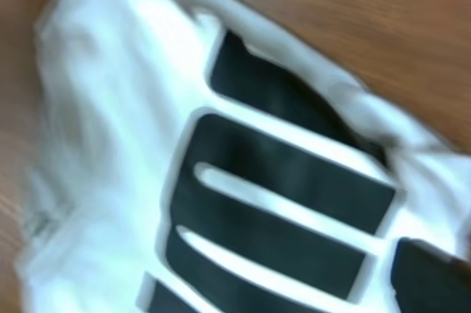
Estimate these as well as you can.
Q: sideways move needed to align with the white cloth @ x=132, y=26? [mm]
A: 36 millimeters left
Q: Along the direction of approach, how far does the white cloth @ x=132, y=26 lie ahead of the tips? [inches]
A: About 6.0 inches
